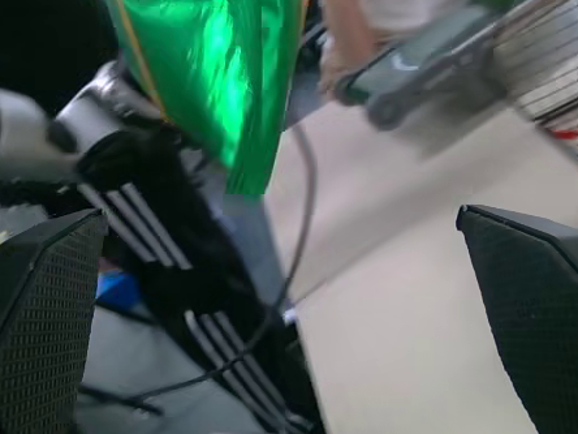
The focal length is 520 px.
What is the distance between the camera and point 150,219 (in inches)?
25.83

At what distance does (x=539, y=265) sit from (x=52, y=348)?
0.073 m

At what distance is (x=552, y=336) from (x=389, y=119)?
0.435 meters

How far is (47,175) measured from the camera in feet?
1.242

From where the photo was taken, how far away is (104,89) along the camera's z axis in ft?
1.315

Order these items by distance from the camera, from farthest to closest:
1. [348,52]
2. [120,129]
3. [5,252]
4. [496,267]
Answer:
[348,52] → [120,129] → [496,267] → [5,252]

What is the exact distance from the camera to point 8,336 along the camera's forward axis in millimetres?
61

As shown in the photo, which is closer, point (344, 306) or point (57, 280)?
point (57, 280)

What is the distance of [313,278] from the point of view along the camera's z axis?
46.1 cm

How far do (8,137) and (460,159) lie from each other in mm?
382

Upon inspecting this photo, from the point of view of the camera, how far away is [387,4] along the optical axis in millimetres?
956

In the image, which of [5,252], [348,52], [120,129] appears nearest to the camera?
[5,252]

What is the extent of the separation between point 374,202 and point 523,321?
417mm

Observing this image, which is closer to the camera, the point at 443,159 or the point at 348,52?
the point at 443,159

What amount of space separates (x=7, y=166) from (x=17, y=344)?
328 millimetres

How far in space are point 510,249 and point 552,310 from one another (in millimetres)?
14

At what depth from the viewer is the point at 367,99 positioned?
1.728 feet

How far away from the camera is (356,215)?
498 mm

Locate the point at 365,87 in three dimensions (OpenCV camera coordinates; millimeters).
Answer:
(78, -134, 537)

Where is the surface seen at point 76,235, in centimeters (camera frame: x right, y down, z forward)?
(-3.6, 0.3, 8.4)

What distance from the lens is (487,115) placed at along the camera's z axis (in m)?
0.516

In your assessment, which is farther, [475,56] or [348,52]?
[348,52]

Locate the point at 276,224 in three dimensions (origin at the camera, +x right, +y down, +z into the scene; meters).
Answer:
(-0.014, 0.008, 0.573)
